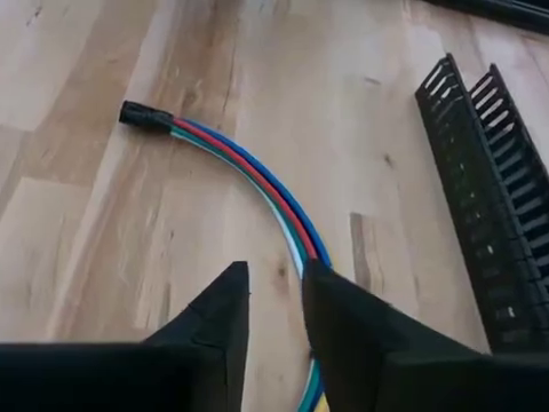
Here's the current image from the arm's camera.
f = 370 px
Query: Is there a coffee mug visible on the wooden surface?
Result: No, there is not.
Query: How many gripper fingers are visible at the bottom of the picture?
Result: Two.
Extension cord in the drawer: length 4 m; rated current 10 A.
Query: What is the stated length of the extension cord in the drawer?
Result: 4 m.
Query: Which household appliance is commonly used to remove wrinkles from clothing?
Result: A clothes iron.
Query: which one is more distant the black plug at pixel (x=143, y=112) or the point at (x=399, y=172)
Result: point at (x=399, y=172)
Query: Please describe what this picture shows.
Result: The picture shows a curved bundle of colored wires with a black end piece lying on a wooden surface between two dark gripper fingers, with a black slotted channel to the right.
